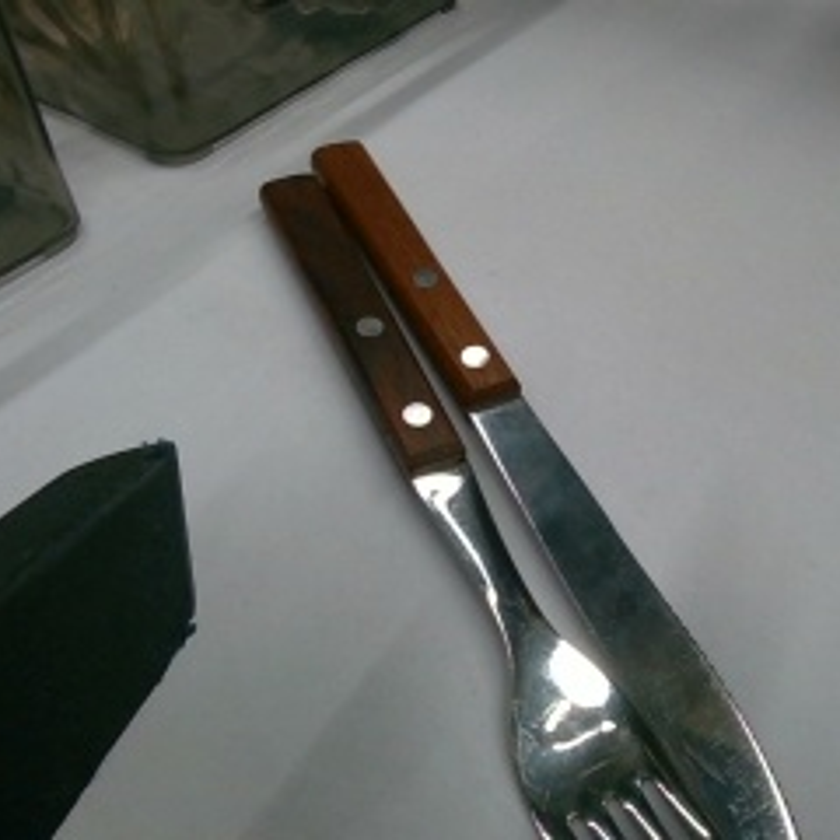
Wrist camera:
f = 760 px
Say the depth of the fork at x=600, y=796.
Roughly 116 mm from the viewpoint.
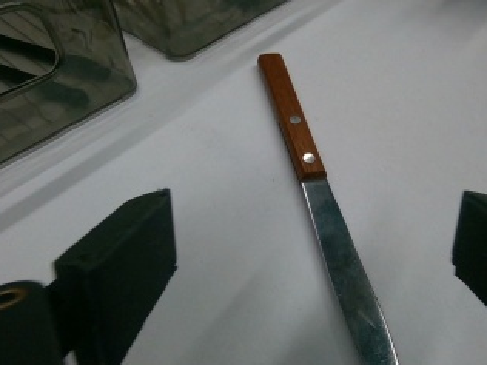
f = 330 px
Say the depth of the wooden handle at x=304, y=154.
Roughly 162 mm from the viewpoint.
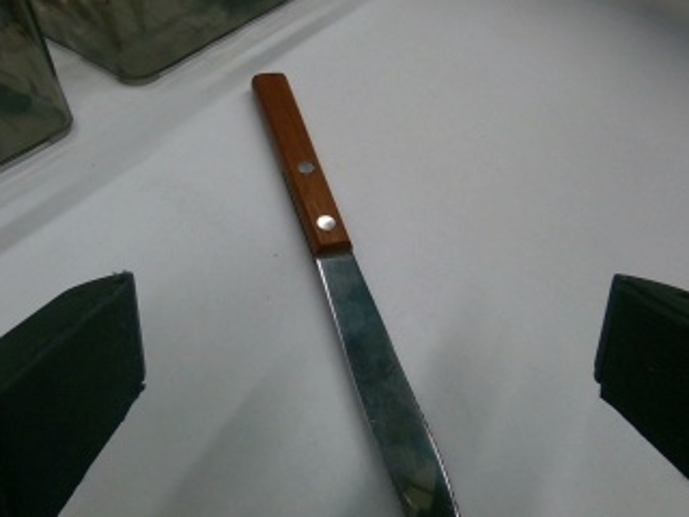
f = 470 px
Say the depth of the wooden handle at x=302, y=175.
Roughly 168 mm from the viewpoint.
